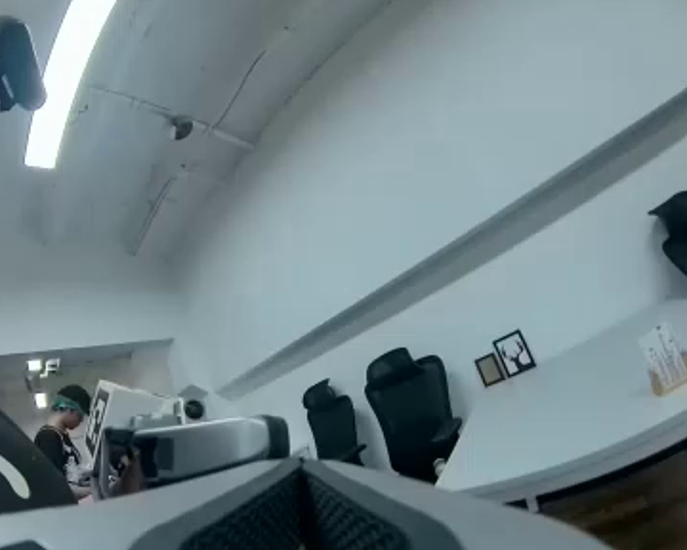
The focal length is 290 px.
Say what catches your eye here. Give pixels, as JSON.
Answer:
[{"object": "holder", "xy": [665, 359]}]

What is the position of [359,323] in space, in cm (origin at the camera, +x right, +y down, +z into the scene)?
(10.4, 30.4, 180.0)

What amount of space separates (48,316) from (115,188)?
124.7cm

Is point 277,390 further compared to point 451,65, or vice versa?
point 277,390

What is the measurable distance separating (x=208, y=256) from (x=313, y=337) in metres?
1.313

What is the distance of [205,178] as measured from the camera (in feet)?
7.353

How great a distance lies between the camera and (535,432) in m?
0.637

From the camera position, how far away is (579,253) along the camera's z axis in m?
1.186

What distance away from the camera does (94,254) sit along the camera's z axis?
2.272m

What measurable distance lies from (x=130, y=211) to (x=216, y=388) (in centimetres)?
189.7

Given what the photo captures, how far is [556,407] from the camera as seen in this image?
706mm

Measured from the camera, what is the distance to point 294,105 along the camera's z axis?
199.8cm

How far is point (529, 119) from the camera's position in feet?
3.950

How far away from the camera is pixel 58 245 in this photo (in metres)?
2.020

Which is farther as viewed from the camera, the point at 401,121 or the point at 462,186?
the point at 401,121

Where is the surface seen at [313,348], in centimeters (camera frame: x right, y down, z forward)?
(-20.7, 51.6, 197.5)

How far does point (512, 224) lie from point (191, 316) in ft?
9.118

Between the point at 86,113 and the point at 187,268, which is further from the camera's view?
the point at 187,268
